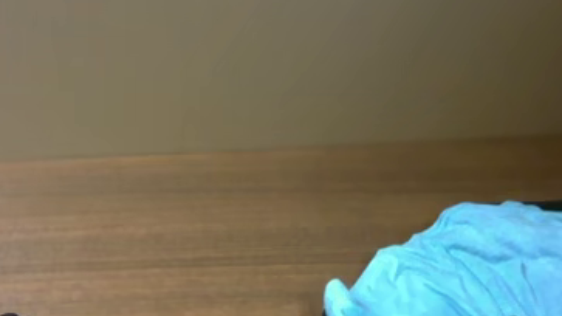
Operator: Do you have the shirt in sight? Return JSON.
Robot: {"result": true}
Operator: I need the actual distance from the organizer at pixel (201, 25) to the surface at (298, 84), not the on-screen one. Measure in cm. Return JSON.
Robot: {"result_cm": null}
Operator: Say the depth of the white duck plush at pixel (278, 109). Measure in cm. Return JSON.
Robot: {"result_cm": null}
